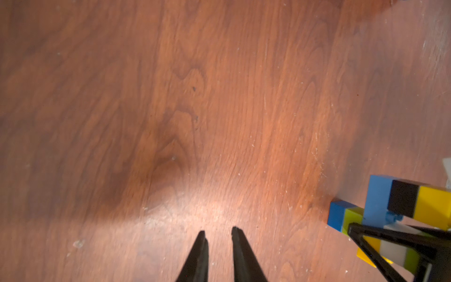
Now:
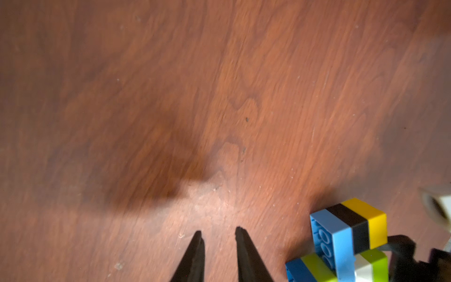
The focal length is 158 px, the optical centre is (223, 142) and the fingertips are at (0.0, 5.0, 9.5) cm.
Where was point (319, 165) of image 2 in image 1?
[278, 132]
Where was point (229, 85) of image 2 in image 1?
[170, 56]
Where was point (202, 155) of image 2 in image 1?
[153, 124]
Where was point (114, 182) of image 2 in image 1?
[64, 152]
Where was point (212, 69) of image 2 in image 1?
[151, 43]
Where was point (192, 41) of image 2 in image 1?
[127, 18]
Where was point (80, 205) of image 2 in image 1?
[30, 177]
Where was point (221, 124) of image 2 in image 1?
[168, 93]
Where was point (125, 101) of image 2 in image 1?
[68, 73]
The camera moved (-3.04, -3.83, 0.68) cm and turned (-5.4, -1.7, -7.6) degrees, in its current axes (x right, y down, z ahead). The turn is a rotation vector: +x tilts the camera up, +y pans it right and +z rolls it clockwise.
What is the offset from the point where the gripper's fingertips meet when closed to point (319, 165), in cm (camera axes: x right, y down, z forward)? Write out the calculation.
In image 1: (278, 132)
Lens distortion: small
Corrected for the turn = (278, 132) rotated by (5.4, 1.7, 7.6) degrees = (286, 125)
Shift in y = 125 - 165 = -40 px
Pixels from centre = 125 - 142 = -17 px
Depth = (focal length * move down - pixels from centre * move ahead) / shift = (158 * (-3.83) - (-17) * 0.68) / (-40) = (-605.14 - (-11.56)) / (-40) = -593.58 / (-40) = 14.8 cm
Right of the camera: about 9.0 cm
Down from the camera: about 2.0 cm
Offset = (right, down, depth) - fingertips = (9.0, 2.0, 14.8) - (0.0, 5.0, 9.5) = (9.0, -3.0, 5.3) cm
Between the fingers? no
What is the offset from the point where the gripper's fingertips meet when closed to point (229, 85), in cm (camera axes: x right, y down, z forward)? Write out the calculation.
In image 1: (170, 56)
Lens distortion: small
Corrected for the turn = (170, 56) rotated by (5.4, 1.7, 7.6) degrees = (186, 30)
Shift in y = 30 - 85 = -55 px
Pixels from centre = 30 - 142 = -112 px
Depth = (focal length * move down - pixels from centre * move ahead) / shift = (158 * (-3.83) - (-112) * 0.68) / (-55) = (-605.14 - (-76.16)) / (-55) = -528.98 / (-55) = 9.6 cm
Right of the camera: about 0.4 cm
Down from the camera: about -3.3 cm
Offset = (right, down, depth) - fingertips = (0.4, -3.3, 9.6) - (0.0, 5.0, 9.5) = (0.4, -8.3, 0.1) cm
Between the fingers? no
